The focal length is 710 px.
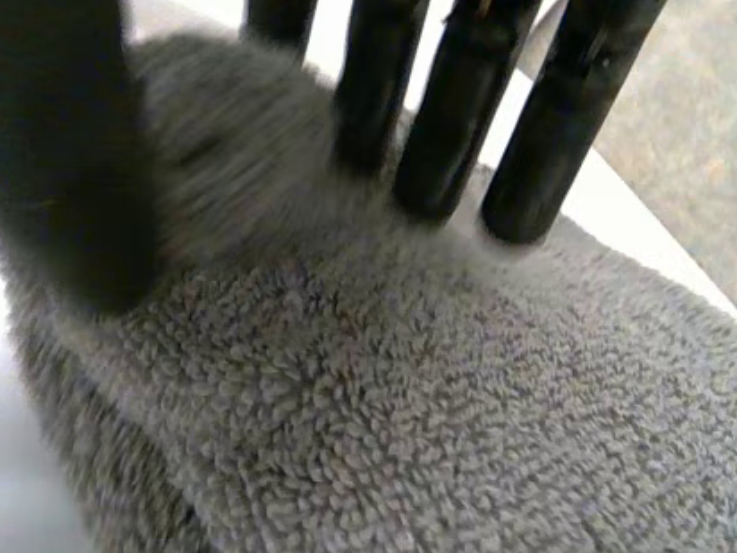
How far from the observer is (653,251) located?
626mm

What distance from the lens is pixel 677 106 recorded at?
702mm

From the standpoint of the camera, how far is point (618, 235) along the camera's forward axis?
24.10 inches

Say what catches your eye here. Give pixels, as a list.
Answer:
- towel (494,462)

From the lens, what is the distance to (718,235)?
651 millimetres

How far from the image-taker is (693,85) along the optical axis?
2.277ft

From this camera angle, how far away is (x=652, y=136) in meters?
0.714

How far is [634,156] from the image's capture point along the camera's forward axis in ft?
2.377
